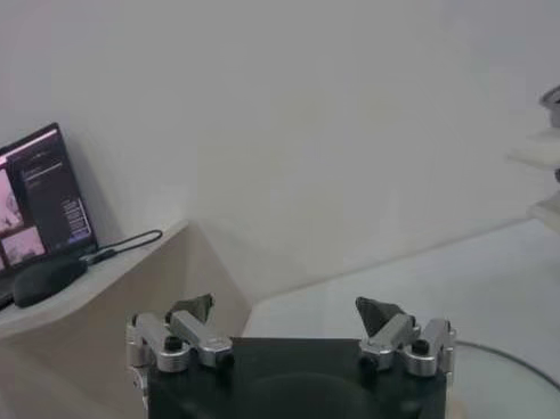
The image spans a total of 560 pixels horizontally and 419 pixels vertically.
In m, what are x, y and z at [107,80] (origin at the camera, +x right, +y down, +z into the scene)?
(-0.315, -0.236, 0.676)

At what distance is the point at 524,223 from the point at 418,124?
0.766ft

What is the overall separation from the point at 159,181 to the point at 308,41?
366 millimetres

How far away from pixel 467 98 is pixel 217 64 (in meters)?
0.409

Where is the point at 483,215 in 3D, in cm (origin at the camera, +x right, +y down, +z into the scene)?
(33.8, 1.1, 62.8)

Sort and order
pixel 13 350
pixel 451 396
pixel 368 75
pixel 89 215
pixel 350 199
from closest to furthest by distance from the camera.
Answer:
pixel 451 396, pixel 368 75, pixel 350 199, pixel 89 215, pixel 13 350

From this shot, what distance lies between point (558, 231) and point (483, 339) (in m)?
0.159

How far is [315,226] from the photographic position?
68.0cm

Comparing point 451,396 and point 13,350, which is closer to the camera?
point 451,396

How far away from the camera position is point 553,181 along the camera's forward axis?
0.602 m

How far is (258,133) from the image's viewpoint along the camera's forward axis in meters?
0.656

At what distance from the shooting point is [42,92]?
702 millimetres

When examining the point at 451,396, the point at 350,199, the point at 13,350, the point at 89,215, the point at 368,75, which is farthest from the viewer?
the point at 13,350

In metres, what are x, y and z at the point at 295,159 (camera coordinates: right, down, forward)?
(0.028, -0.086, 0.656)

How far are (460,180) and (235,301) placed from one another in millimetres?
465

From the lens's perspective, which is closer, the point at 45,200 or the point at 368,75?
the point at 368,75

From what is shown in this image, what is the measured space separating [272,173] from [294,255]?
15.8 cm

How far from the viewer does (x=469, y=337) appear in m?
0.419

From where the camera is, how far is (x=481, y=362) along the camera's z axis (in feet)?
1.236

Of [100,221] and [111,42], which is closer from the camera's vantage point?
[111,42]

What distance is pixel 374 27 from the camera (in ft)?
1.925

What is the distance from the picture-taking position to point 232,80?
64.1cm

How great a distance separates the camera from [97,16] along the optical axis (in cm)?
65.2
